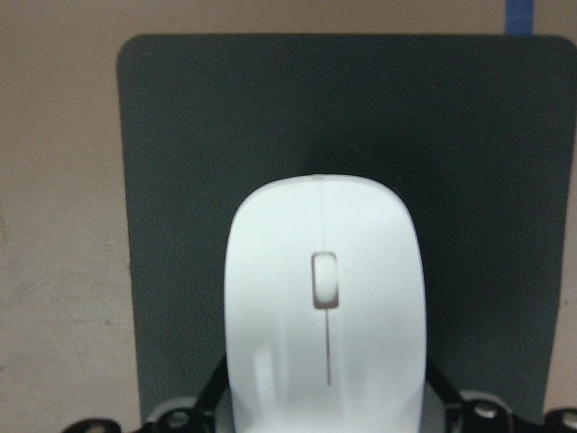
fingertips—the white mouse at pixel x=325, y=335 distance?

4.1 cm

